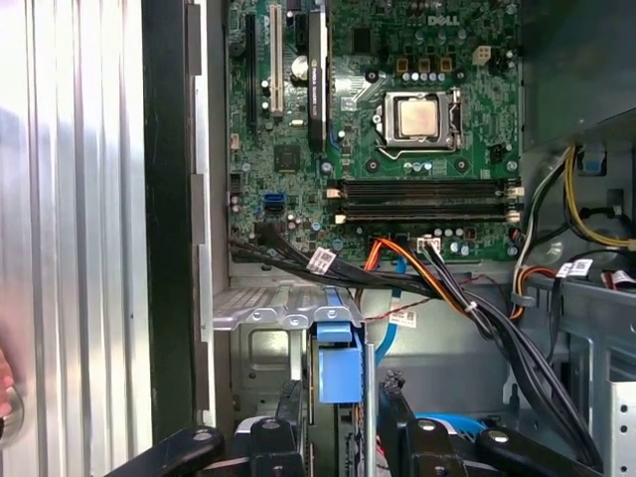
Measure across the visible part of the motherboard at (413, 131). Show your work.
Real size: about 24.4 cm
Opposite edges: (229, 131), (519, 131)
Apparent size = 519 - 229 = 290 px
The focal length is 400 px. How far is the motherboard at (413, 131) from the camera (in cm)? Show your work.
Depth = focal length * real size / apparent size = 400 * 24.4 / 290 = 33.7 cm
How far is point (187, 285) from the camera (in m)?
0.17
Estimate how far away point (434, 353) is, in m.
0.35
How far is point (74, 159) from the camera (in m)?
0.34
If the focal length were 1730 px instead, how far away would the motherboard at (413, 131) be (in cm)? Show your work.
Depth = focal length * real size / apparent size = 1730 * 24.4 / 290 = 145.6 cm
